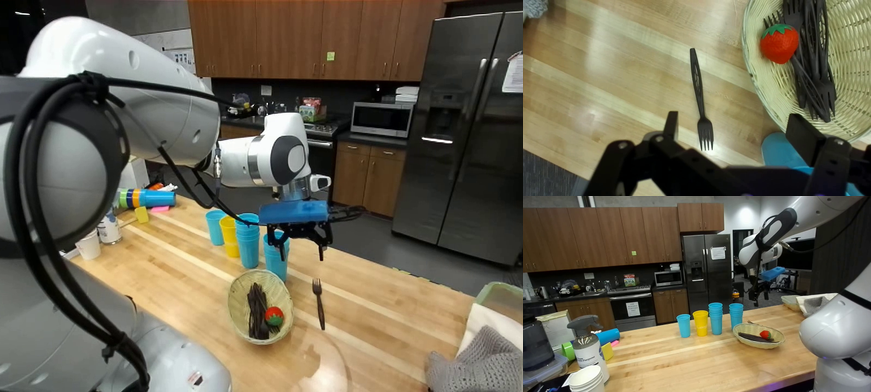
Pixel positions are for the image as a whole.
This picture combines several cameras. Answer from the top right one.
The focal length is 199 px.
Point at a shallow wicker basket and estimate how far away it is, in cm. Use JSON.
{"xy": [854, 81], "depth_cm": 28.1}
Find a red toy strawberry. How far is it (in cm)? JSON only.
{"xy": [780, 44], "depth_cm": 24.4}
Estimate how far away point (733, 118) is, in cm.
33.1
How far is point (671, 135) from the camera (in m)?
0.122
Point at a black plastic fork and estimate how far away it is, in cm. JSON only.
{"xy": [705, 126], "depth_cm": 33.7}
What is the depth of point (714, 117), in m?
0.336
